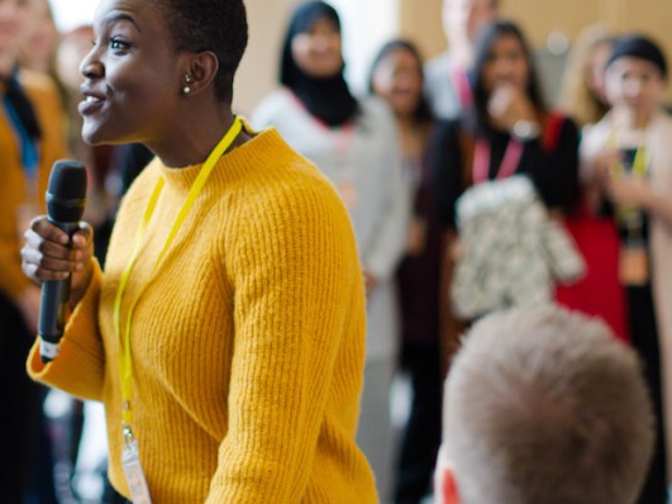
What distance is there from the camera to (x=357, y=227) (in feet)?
15.2

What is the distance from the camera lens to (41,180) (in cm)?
385

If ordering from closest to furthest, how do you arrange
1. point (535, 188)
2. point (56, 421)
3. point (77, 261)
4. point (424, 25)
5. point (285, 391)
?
1. point (285, 391)
2. point (77, 261)
3. point (535, 188)
4. point (56, 421)
5. point (424, 25)

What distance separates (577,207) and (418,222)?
0.66 meters

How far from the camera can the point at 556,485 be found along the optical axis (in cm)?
128

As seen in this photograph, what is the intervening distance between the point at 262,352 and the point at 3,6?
2349 mm

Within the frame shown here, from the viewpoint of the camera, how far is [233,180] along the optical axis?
1.89 meters

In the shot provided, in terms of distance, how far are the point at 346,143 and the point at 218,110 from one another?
268 cm

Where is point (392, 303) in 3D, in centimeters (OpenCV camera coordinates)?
(20, 18, 486)

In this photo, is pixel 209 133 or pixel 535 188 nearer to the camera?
pixel 209 133

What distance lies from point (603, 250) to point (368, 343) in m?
0.85

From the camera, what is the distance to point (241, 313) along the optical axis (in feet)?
5.79

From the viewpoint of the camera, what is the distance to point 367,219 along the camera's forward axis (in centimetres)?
467

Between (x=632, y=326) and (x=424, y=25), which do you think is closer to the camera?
(x=632, y=326)

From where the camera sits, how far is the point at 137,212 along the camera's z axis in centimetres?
210

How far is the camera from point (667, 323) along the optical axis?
15.2 ft

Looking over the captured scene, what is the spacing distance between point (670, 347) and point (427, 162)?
41.8 inches

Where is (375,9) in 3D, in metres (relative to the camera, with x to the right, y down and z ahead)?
(0.26, -1.63, 9.00)

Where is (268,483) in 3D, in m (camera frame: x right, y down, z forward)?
(-0.08, 0.29, 1.69)

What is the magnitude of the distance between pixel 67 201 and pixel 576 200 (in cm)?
285

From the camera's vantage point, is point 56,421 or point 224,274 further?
point 56,421

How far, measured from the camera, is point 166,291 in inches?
73.8

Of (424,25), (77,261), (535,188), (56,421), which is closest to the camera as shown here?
(77,261)
